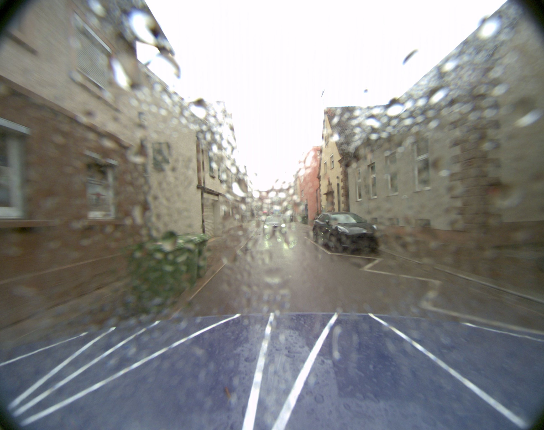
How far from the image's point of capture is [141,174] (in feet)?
17.3

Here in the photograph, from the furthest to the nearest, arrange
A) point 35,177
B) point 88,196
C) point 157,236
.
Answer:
point 157,236 > point 88,196 > point 35,177

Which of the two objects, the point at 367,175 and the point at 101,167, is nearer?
the point at 101,167

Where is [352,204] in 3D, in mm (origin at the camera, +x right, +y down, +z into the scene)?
(6489, -1059, 15607)

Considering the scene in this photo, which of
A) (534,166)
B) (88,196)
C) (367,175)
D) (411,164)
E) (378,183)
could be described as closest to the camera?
(88,196)

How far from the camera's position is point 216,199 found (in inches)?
521

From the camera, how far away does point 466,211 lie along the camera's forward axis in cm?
655

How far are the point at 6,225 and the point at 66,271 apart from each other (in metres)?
1.12

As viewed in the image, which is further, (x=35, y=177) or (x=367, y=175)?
(x=367, y=175)

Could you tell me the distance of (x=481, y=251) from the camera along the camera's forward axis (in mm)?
6237

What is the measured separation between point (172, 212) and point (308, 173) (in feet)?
77.6

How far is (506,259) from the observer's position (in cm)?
540

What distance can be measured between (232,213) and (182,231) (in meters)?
7.66

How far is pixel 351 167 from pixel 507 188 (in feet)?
32.0

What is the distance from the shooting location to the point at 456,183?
684 centimetres

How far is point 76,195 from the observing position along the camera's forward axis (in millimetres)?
3735

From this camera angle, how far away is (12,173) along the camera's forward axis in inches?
115

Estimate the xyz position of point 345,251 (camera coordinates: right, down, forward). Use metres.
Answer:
(2.56, 1.20, 6.74)

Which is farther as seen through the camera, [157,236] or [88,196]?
[157,236]

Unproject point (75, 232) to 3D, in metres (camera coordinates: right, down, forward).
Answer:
(-3.76, 0.29, 3.64)

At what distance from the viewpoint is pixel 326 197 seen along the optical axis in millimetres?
21815

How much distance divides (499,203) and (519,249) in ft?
5.45

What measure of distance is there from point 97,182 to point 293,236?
10.6 m
